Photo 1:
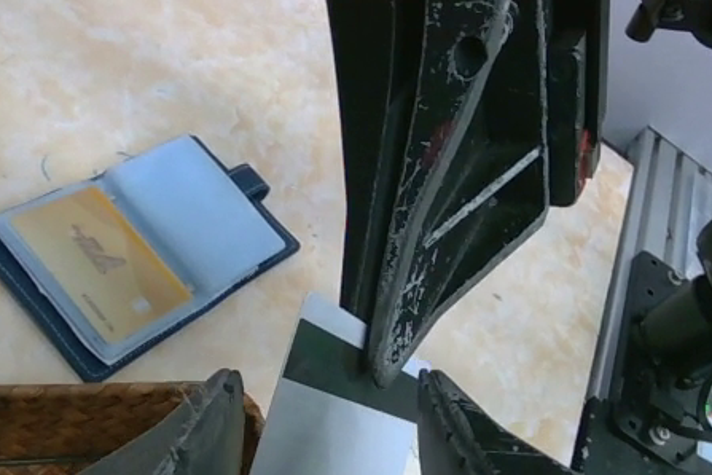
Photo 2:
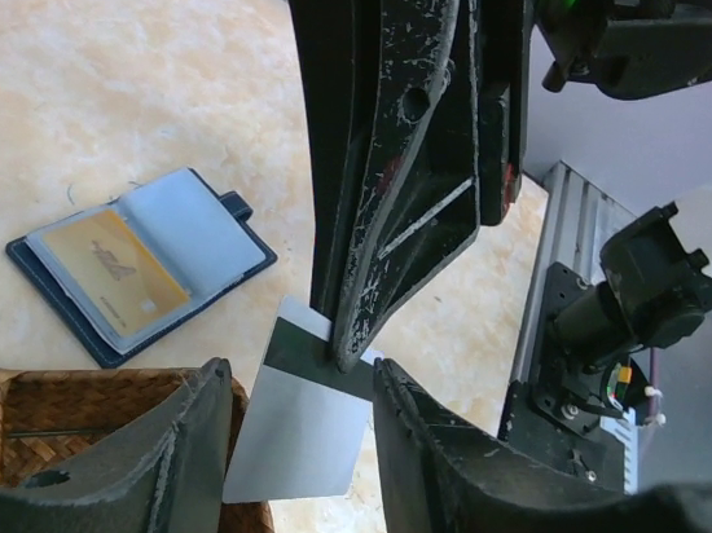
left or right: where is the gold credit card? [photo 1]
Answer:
Left
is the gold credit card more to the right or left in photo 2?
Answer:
Left
